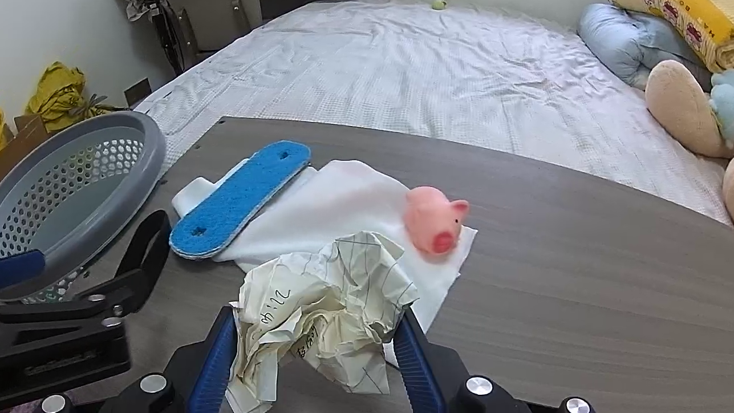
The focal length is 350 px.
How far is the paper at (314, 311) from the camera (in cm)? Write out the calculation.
Physical size ≈ 4.7 cm
Edge pixels: (300, 251), (330, 379)
Apparent size = √((330 − 300)² + (379 − 251)²) = 131 px
Distance from the camera = focal length × physical size / apparent size = 350 × 4.7 / 131 = 12.6 cm
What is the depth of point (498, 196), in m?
0.244
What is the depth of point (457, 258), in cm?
20.8
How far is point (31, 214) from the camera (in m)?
0.363
